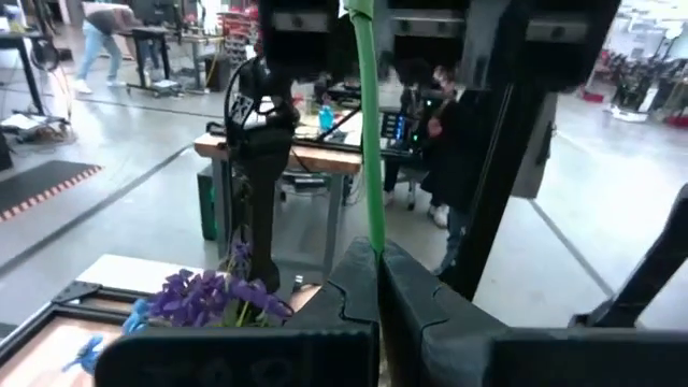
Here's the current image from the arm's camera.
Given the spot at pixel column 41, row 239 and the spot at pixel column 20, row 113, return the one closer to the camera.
In the comparison between the spot at pixel column 41, row 239 and the spot at pixel column 20, row 113, the closer to the camera is the spot at pixel column 41, row 239.
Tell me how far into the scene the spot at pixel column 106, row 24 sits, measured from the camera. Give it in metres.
In camera coordinates, the spot at pixel column 106, row 24 has a depth of 4.70 m.
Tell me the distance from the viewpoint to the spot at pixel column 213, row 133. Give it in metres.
The camera depth at the spot at pixel column 213, row 133 is 1.75 m.
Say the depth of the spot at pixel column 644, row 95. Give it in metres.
From where the picture was taken, the spot at pixel column 644, row 95 is about 5.14 m away.
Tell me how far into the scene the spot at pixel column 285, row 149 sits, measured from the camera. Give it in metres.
From where the picture was taken, the spot at pixel column 285, row 149 is about 0.49 m away.
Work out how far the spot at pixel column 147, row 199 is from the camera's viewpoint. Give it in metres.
The spot at pixel column 147, row 199 has a depth from the camera of 2.78 m.
